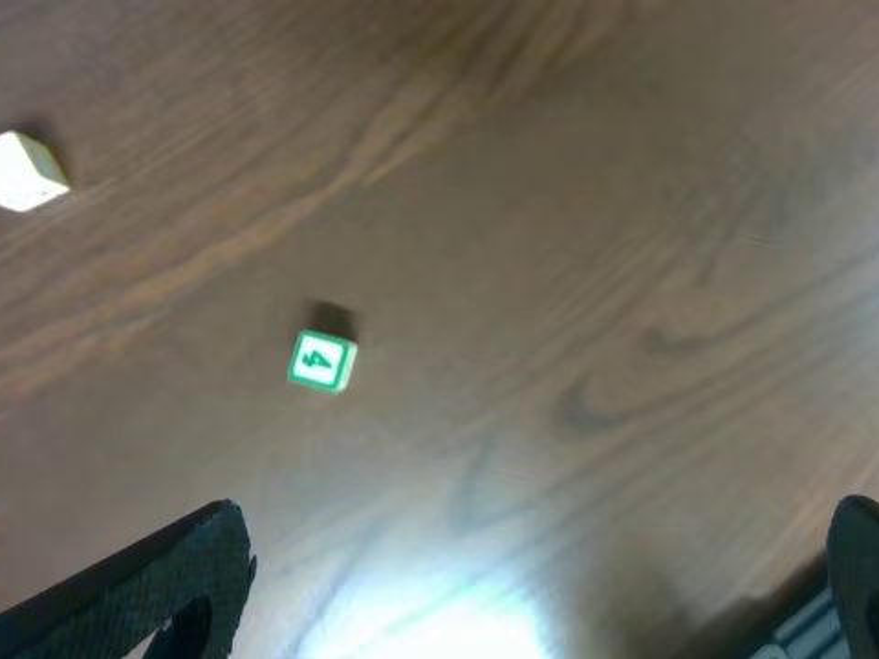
Under 71 cm from my fingertips to the block at 11,167? Yes or no?
Yes

